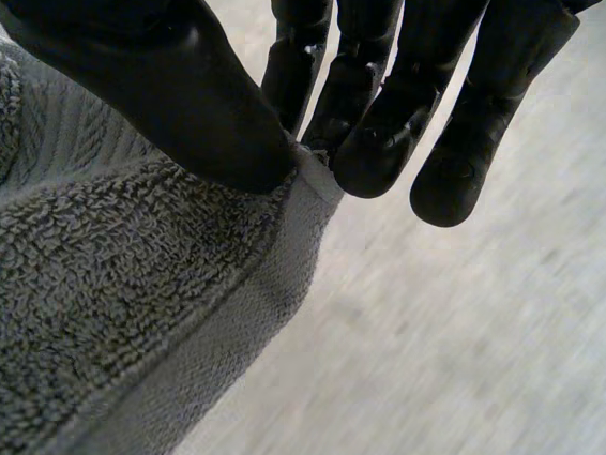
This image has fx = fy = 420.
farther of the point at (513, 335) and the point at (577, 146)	The point at (577, 146)
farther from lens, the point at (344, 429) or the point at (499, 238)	The point at (499, 238)
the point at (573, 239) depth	64 cm
